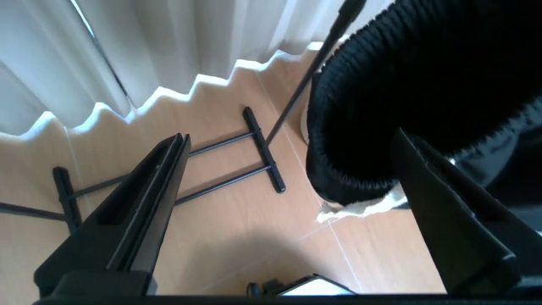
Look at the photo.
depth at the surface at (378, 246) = 120 cm
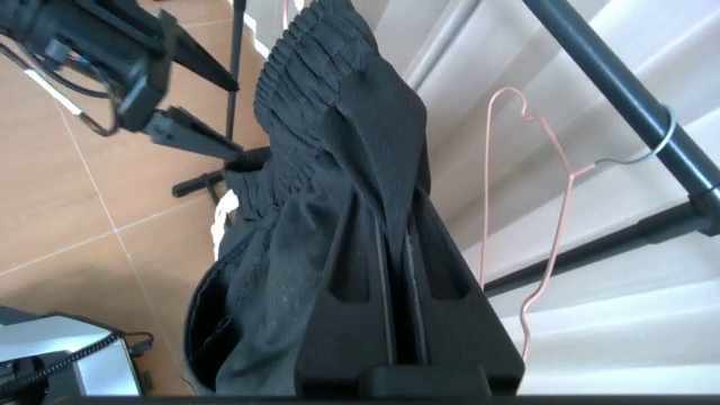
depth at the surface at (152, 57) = 31 cm
